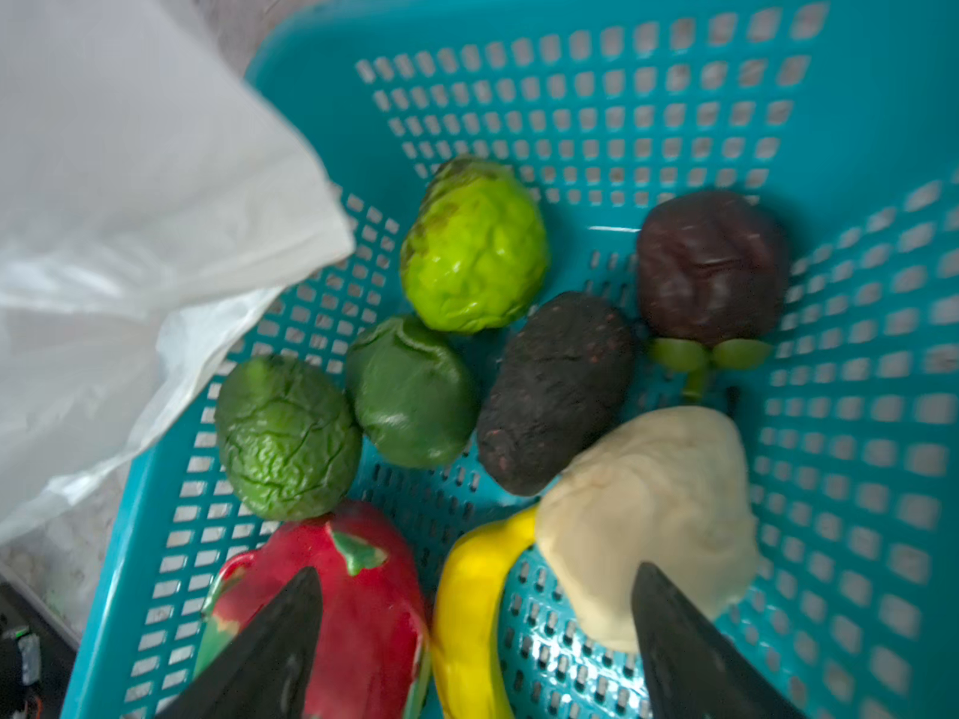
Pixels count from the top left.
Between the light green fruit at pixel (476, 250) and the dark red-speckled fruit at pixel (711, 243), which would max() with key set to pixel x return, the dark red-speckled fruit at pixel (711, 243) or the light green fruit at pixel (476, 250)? the dark red-speckled fruit
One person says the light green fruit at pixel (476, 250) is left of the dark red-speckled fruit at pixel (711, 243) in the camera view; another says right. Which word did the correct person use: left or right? left
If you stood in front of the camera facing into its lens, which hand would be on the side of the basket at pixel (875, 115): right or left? left
